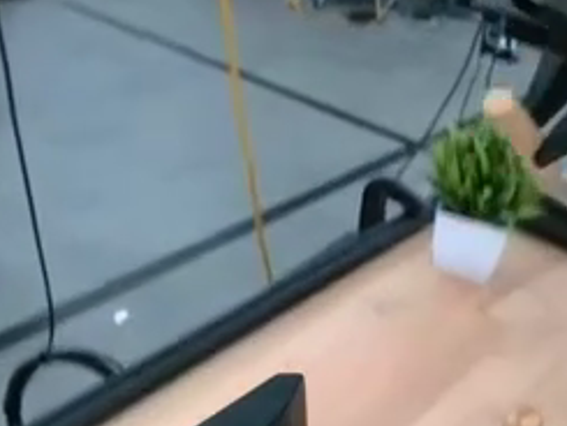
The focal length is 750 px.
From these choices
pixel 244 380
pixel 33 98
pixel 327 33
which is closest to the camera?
pixel 244 380

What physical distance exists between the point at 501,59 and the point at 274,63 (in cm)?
274.7

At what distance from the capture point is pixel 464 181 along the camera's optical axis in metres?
0.650

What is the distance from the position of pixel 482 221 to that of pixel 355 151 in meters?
2.375

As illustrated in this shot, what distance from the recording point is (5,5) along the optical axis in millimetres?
4337

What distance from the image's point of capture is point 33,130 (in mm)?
3014

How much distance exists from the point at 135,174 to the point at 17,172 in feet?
1.252

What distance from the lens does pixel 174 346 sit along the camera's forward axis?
58.1 centimetres

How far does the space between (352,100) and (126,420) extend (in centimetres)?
306.9

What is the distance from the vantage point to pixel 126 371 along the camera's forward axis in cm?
55.5

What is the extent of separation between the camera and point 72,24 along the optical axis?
13.628 feet

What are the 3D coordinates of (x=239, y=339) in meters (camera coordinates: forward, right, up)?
(0.614, -0.033, -0.102)

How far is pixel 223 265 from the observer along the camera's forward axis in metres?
2.254

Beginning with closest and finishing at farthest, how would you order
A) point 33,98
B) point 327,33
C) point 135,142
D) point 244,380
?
1. point 244,380
2. point 135,142
3. point 33,98
4. point 327,33

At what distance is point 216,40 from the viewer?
13.483 feet

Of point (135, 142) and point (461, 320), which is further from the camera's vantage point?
point (135, 142)

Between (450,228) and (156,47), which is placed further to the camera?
(156,47)

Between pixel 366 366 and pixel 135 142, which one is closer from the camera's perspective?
pixel 366 366

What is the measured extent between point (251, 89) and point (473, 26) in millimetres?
1899

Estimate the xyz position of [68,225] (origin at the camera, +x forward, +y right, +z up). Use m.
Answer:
(2.428, -0.643, -0.044)

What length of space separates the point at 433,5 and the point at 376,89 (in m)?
1.650

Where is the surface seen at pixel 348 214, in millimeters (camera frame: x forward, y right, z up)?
(2559, 228, -6)

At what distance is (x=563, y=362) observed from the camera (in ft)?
1.952
